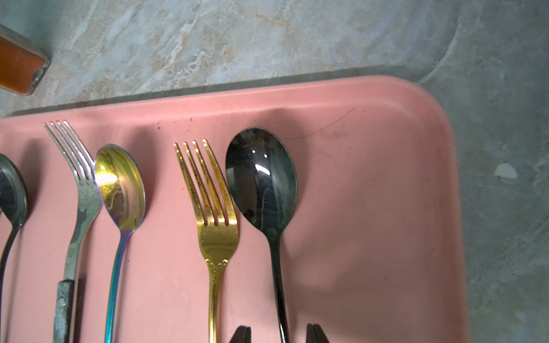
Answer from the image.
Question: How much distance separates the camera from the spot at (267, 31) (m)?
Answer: 0.148

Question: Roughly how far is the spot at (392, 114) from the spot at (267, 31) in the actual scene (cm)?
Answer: 9.7

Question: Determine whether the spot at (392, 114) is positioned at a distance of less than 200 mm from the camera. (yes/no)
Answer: Yes

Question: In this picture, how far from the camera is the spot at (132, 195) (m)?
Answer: 0.144

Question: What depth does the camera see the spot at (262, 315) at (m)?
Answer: 0.122

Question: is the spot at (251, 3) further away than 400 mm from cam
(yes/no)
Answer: No

